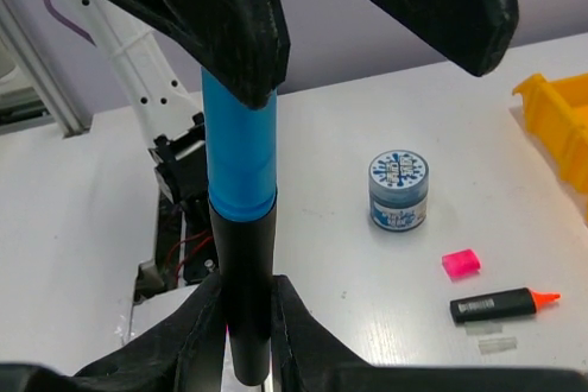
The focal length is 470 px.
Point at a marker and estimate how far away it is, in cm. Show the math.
Position in the image: (516, 302)
Edge pixels: (452, 313), (560, 295)
Span in the image = √((560 − 452)² + (313 − 295)²) = 109 px
Physical span ≈ 10.2 cm
Distance from the camera = focal length × physical span / span in the image = 470 × 10.2 / 109 = 44.0 cm
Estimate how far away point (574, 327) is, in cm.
42.8
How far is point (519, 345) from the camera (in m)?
0.427
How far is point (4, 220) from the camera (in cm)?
69.5
